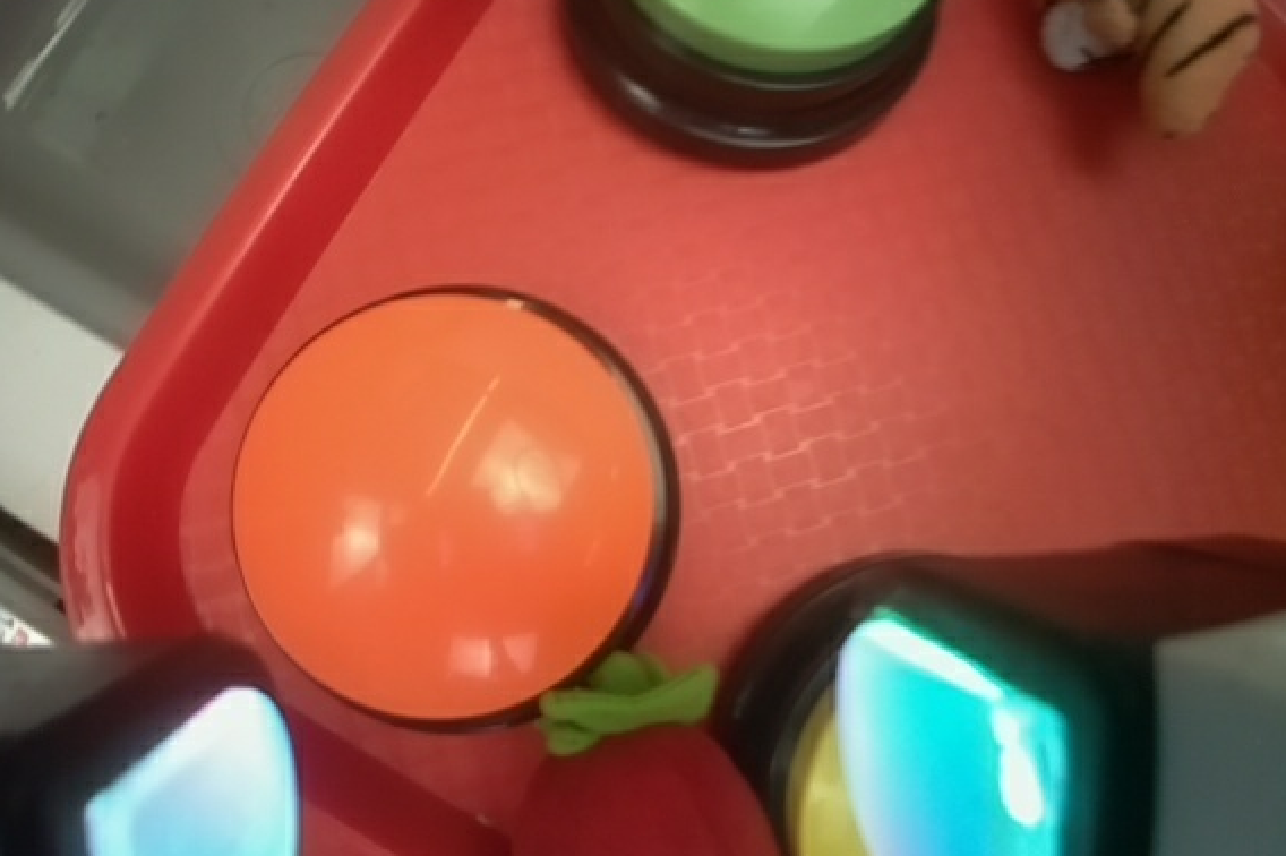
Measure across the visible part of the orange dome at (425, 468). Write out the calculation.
Real size ≈ 7.1 cm
Opposite edges: (326, 331), (576, 676)
Size in pixels = √((576 - 326)² + (676 - 331)²) = 426 px
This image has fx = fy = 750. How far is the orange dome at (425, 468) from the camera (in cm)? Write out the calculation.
Depth = focal length × real size / size in pixels = 750 × 7.1 / 426 = 12.5 cm
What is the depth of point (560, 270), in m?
0.165
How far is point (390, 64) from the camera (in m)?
0.154
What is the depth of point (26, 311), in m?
0.163
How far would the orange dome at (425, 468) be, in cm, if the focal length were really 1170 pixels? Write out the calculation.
Depth = focal length × real size / size in pixels = 1170 × 7.1 / 426 = 19.5 cm
